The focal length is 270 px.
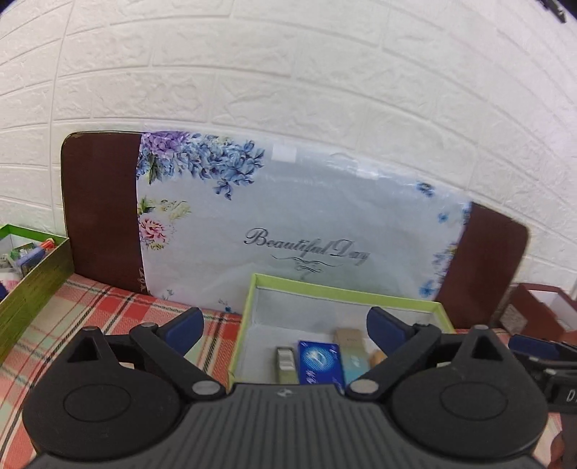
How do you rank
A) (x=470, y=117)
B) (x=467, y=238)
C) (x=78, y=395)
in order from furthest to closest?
(x=467, y=238), (x=470, y=117), (x=78, y=395)

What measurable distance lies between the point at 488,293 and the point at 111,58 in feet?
2.520

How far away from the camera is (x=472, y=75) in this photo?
0.269 m

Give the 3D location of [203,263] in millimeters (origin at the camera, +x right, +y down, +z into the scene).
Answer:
(-116, 28, 373)

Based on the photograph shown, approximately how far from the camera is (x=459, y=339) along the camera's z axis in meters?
0.079

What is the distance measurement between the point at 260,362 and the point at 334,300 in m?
0.129

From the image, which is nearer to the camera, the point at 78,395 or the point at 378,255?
the point at 78,395

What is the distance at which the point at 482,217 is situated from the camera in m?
0.350

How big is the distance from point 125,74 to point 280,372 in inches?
17.57

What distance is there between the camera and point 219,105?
30.2 centimetres

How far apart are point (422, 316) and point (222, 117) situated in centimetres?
40.2

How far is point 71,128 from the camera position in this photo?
0.294 meters

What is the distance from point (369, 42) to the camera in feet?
0.865

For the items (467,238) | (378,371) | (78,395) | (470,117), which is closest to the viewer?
(78,395)

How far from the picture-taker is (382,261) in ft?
1.229

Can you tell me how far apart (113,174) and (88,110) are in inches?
4.78

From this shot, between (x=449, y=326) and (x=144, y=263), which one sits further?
(x=144, y=263)

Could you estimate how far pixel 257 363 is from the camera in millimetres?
325

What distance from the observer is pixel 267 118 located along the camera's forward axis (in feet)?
1.024

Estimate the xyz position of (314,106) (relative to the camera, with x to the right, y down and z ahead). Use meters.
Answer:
(0.038, -0.174, 0.306)

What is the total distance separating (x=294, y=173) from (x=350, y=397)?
29.2 cm

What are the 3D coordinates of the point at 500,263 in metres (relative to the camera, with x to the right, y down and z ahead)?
(0.412, 0.036, 0.387)

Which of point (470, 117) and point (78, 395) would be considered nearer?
point (78, 395)
